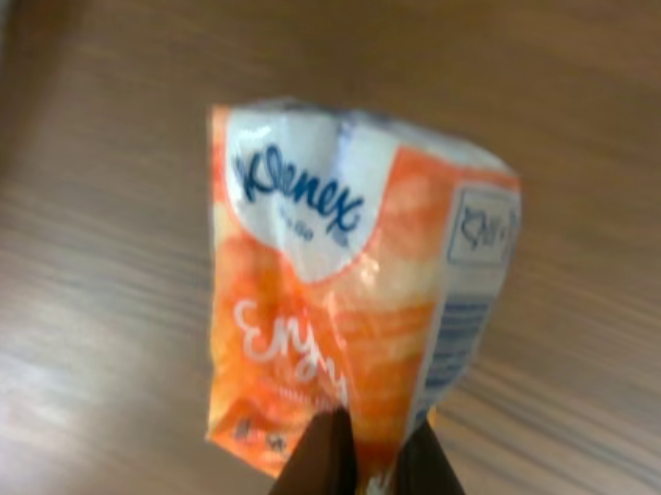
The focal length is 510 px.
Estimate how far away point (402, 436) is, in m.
0.079
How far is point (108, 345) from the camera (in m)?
0.209
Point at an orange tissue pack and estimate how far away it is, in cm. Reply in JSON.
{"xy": [368, 208], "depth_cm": 7.1}
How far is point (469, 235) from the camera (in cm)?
7.3
